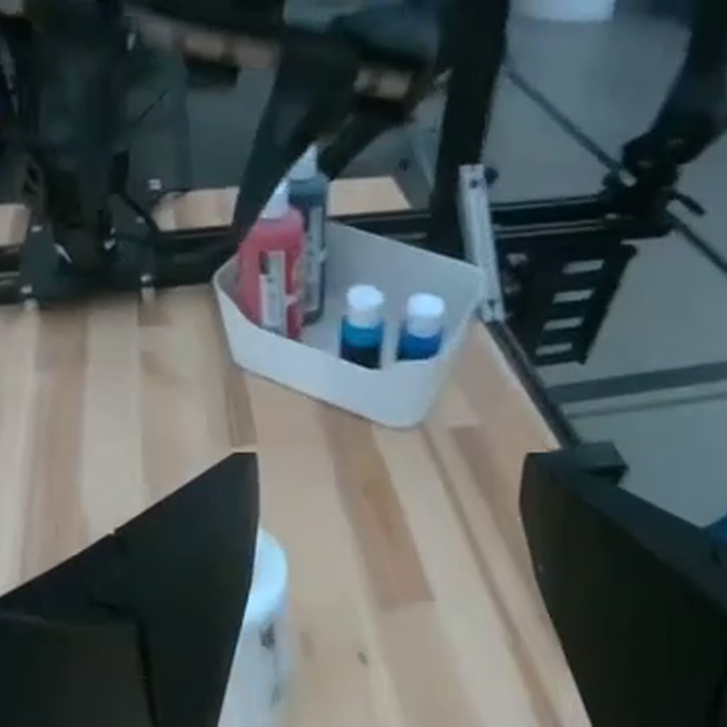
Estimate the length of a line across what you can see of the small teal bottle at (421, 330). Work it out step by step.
True size ≈ 4.8 cm
Edges: (421, 293), (421, 358)
Apparent size = 358 − 293 = 65 px
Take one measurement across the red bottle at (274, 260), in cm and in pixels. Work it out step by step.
True size ≈ 4.7 cm
Edges: (239, 260), (302, 261)
Apparent size = √((302 − 239)² + (261 − 260)²) = 63 px
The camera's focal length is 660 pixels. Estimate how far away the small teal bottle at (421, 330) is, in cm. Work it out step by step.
Distance = focal length × true size / apparent size = 660 × 4.8 / 65 = 48.7 cm
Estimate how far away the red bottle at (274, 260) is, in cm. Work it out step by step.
Distance = focal length × true size / apparent size = 660 × 4.7 / 63 = 49.2 cm
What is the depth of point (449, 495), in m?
0.482
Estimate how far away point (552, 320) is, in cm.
79.9
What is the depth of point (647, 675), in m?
0.073
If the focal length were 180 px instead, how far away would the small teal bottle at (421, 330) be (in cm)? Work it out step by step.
Distance = focal length × true size / apparent size = 180 × 4.8 / 65 = 13.3 cm
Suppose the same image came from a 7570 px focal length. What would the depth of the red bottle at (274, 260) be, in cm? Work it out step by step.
Distance = focal length × true size / apparent size = 7570 × 4.7 / 63 = 564.7 cm
